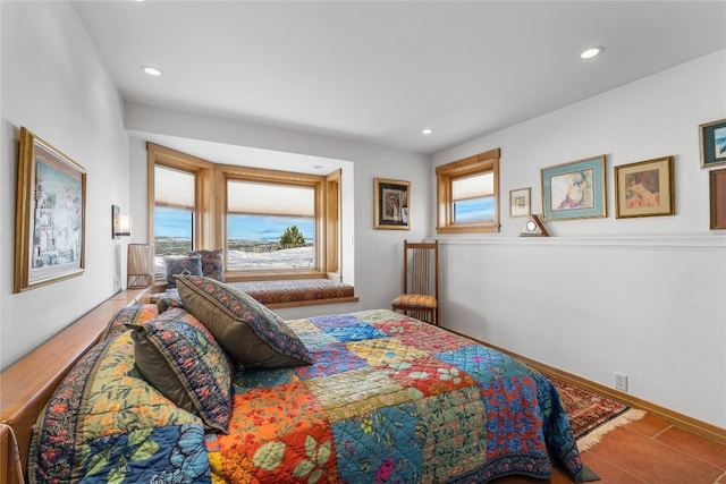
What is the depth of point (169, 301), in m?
1.521
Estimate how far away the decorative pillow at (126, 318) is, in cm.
149.8
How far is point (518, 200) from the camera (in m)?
3.305
